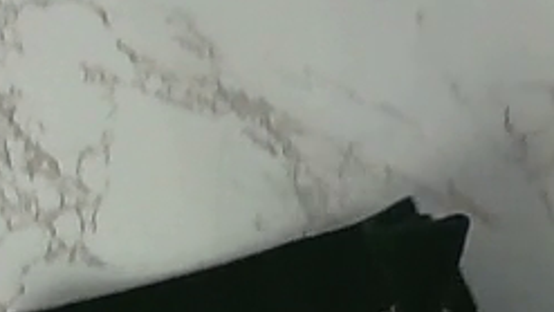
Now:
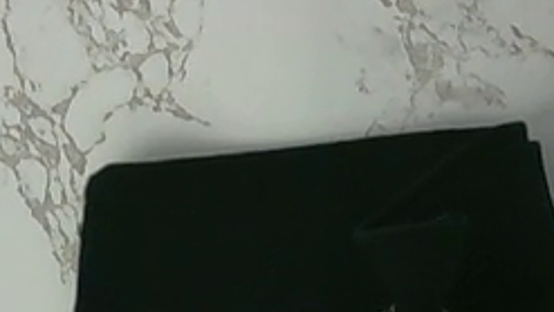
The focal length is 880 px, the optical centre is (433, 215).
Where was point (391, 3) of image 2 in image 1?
[278, 152]
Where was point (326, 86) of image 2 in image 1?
[226, 228]
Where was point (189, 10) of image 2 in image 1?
[96, 168]
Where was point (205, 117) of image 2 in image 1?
[118, 263]
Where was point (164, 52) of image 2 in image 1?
[75, 208]
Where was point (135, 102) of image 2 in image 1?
[51, 254]
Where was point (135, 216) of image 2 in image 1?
out of view
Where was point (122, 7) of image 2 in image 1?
[32, 170]
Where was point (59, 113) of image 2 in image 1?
out of view
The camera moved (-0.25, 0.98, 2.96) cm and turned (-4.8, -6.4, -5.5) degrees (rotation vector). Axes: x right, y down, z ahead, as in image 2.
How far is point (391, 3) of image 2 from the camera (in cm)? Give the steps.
Match in image 1: (278, 152)
Lens distortion: small
Corrected for the turn = (278, 152) rotated by (4.8, 6.4, 5.5) degrees = (387, 69)
Parallax in y = 69 - 3 = 66 px
Pixels from centre = 69 - 215 = -146 px
Depth = (focal length × move down - pixels from centre × move ahead) / parallax = (880 × 0.98 - (-146) × 2.96) / 66 = (862.4 - (-432.16)) / 66 = 1294.56 / 66 = 19.6 cm
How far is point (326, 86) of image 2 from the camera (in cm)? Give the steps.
Match in image 1: (226, 228)
Lens distortion: small
Corrected for the turn = (226, 228) rotated by (4.8, 6.4, 5.5) degrees = (330, 140)
Parallax in y = 140 - 86 = 54 px
Pixels from centre = 140 - 215 = -75 px
Depth = (focal length × move down - pixels from centre × move ahead) / parallax = (880 × 0.98 - (-75) × 2.96) / 54 = (862.4 - (-222)) / 54 = 1084.4 / 54 = 20.1 cm
